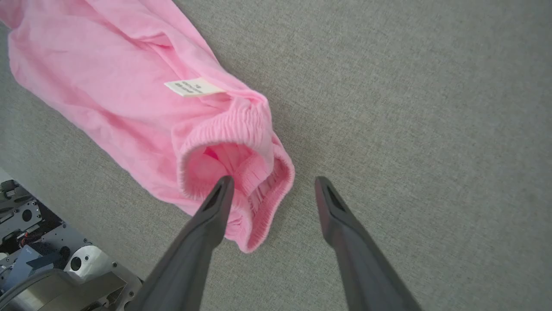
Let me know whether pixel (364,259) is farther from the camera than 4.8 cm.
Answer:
Yes.
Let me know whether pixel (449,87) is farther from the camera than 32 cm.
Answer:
No.
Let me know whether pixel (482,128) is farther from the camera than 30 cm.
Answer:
No.
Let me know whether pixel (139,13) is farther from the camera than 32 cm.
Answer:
No.
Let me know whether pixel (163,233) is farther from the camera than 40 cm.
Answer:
No.
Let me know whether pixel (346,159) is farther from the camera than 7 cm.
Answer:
Yes.
